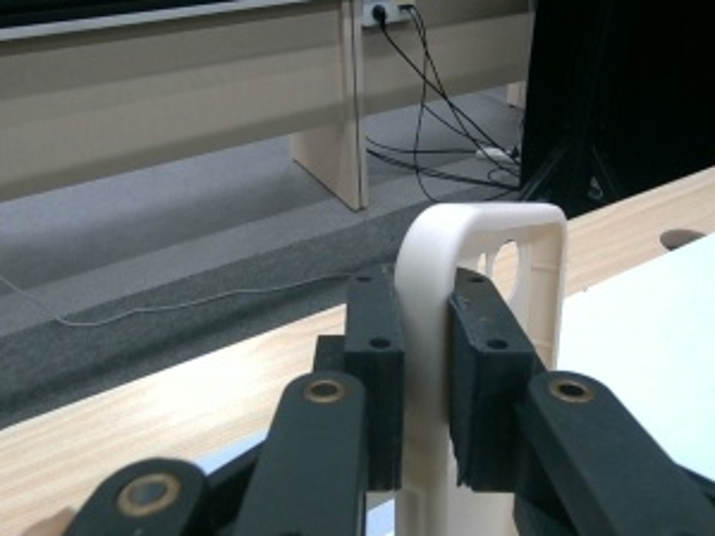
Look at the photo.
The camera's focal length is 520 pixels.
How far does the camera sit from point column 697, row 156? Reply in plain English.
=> Roughly 1.173 meters.
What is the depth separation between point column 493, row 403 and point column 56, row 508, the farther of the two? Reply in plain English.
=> The gap is 0.198 meters.
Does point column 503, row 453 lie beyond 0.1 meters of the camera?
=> no
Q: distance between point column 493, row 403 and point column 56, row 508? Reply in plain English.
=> 0.288 meters or so.
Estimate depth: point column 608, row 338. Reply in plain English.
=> It's 0.327 meters away.
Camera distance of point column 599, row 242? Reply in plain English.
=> I'd estimate 0.446 meters.
